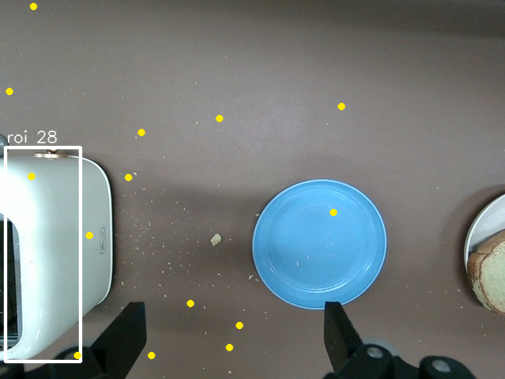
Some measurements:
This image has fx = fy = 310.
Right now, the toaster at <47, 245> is 26.0 centimetres from the gripper tips.
